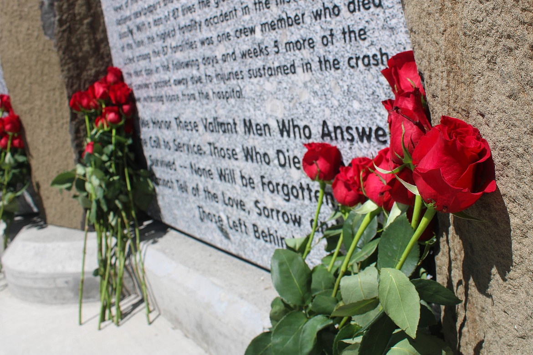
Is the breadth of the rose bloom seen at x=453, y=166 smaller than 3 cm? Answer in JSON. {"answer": false}
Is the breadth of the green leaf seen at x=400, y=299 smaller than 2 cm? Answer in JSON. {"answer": false}
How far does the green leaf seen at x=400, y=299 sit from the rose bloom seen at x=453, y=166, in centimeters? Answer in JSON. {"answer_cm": 11.8}
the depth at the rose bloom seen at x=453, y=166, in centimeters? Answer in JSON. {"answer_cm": 51.3}
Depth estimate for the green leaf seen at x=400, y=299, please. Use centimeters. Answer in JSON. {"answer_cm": 55.1}
